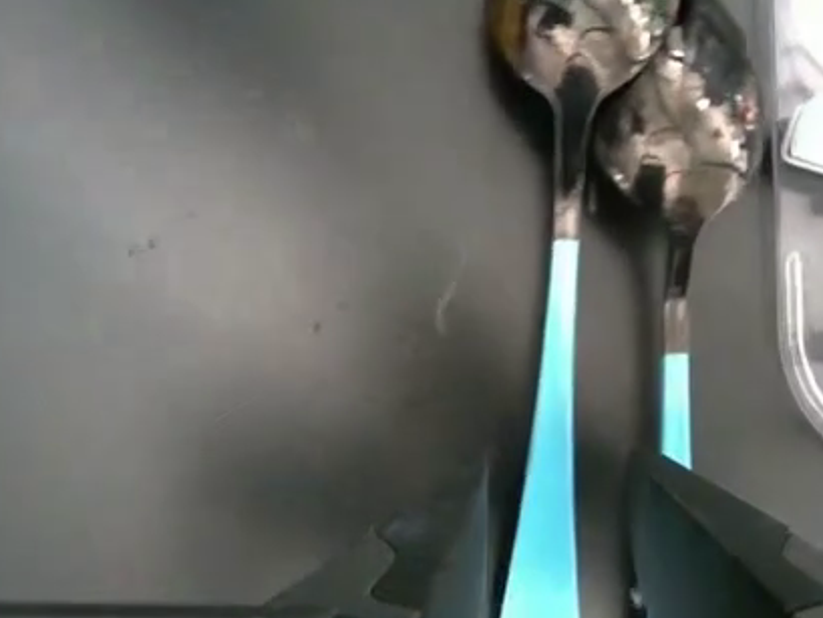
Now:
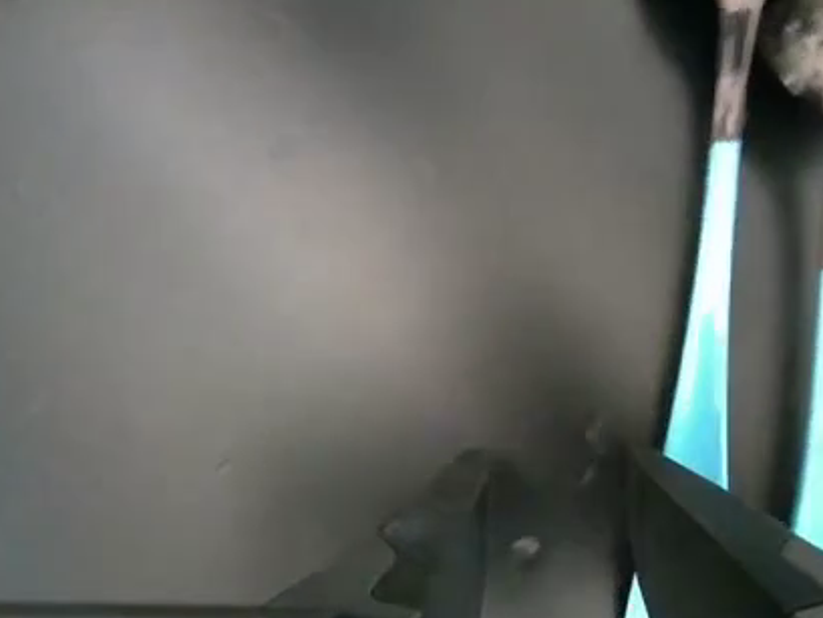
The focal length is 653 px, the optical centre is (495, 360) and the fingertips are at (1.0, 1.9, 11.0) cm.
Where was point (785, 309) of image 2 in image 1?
[638, 382]
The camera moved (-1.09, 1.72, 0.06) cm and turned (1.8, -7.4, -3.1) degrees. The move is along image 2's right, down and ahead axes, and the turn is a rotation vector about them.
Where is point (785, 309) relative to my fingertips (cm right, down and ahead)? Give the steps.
Match in image 1: (638, 382)
Lens distortion: small
Without the rotation = (638, 382) rotated by (-1.8, 7.4, 3.1) degrees = (728, 414)
Disparity in y = 414 - 309 = 105 px
Pixels from centre = 414 - 360 = 54 px
Depth = (focal length * move down - pixels from centre * move ahead) / disparity = (653 * 1.72 - 54 * 0.06) / 105 = (1123.16 - 3.24) / 105 = 1119.92 / 105 = 10.7 cm
Right of the camera = (x - centre x) * depth / focal length = (785 - 495) * 10.7 / 653 = 4.8 cm
Down from the camera = (y - centre y) * depth / focal length = (309 - 360) * 10.7 / 653 = -0.8 cm
Offset = (right, down, depth) - fingertips = (4.8, -0.8, 10.7) - (1.0, 1.9, 11.0) = (3.8, -2.7, -0.3) cm
Would closing now pinch that exact spot? no
